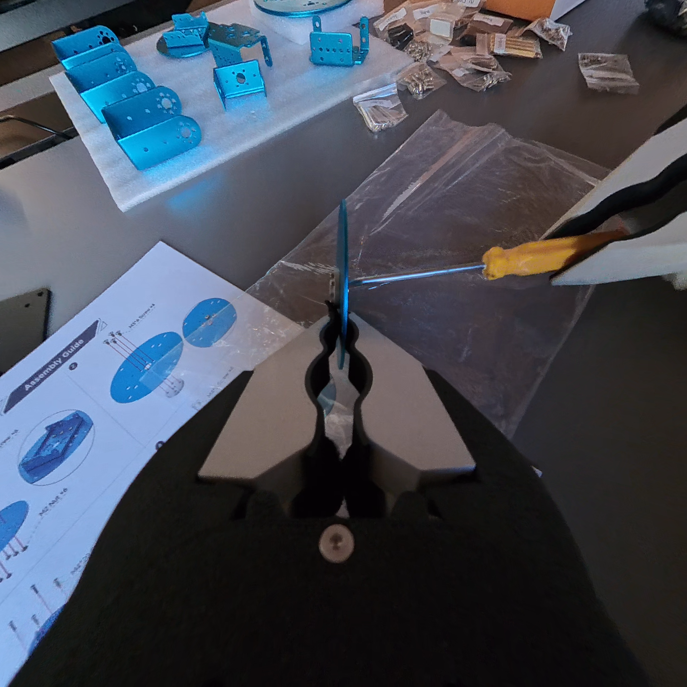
Question: So how far away from us is point (215, 440) in this picture? Report lengths in cm.
Answer: 7.2 cm

Question: So how far away from us is point (113, 273) in this picture? Report lengths in cm.
Answer: 21.2 cm

Question: So how far away from us is point (47, 365) in this picture? Report lengths in cm.
Answer: 18.4 cm

